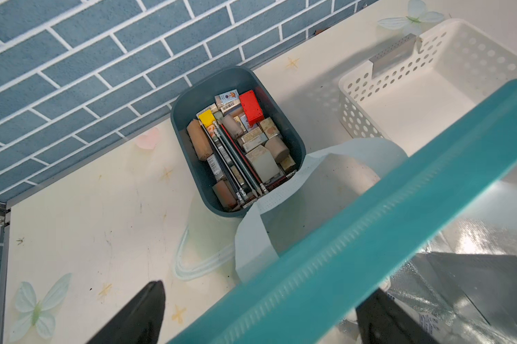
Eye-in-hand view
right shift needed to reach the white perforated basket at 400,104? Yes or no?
Yes
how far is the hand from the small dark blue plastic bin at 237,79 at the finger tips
393 mm
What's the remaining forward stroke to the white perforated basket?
329 mm
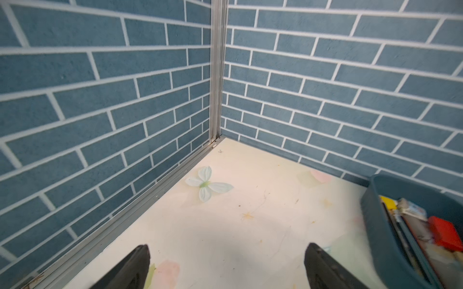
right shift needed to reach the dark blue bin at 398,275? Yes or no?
Yes
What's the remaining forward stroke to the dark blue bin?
72 mm
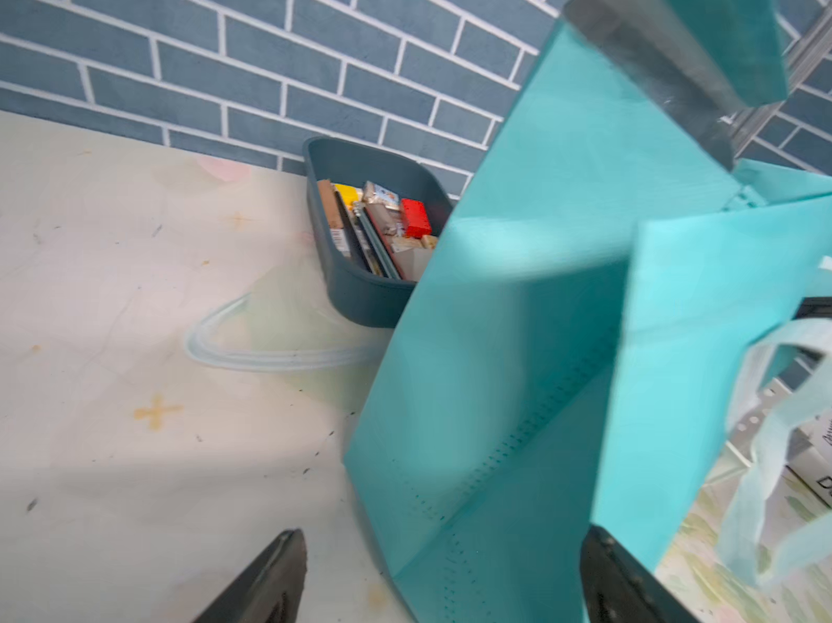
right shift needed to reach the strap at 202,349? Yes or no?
No
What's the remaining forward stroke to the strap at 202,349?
166 mm
